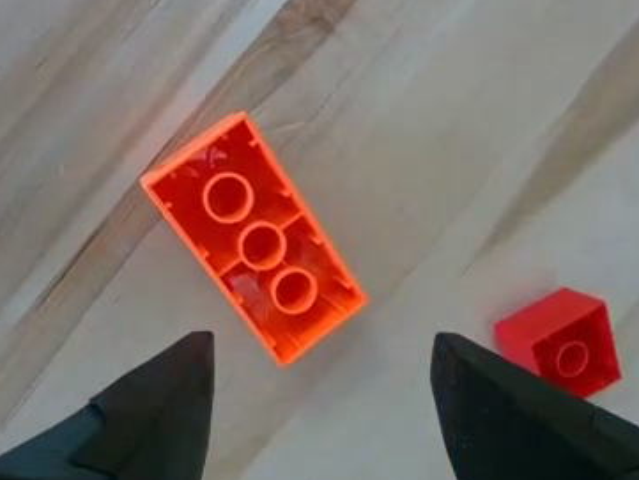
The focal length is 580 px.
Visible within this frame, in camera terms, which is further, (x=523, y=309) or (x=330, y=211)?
(x=523, y=309)

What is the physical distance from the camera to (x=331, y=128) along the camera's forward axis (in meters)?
0.178

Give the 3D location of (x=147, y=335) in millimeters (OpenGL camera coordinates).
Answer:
(-52, -29, -170)

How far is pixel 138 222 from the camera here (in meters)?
0.163

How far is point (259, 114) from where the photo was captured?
16.9cm

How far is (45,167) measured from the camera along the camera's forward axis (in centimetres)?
15.1

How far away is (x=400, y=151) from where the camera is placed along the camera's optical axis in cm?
18.7

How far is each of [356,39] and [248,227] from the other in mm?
69

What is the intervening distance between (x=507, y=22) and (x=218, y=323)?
13.4 cm

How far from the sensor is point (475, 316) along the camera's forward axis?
20.9 centimetres

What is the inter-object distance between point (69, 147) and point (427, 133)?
0.109 m

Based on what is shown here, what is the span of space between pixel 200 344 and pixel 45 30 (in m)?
0.101

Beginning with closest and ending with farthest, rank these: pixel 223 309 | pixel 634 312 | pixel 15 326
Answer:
1. pixel 15 326
2. pixel 223 309
3. pixel 634 312

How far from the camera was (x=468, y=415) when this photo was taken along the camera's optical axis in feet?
0.303

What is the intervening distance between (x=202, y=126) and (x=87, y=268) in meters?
0.052

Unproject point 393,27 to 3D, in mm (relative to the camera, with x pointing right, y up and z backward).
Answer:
(22, 65, -179)

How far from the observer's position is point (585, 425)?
0.072 m

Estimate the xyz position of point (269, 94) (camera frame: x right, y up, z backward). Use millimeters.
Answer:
(-15, 42, -169)

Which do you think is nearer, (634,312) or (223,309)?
(223,309)

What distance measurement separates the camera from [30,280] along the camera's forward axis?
155 millimetres

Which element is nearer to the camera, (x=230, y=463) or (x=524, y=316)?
(x=230, y=463)

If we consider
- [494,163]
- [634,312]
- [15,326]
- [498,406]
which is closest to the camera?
[498,406]

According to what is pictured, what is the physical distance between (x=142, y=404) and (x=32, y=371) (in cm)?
10.7
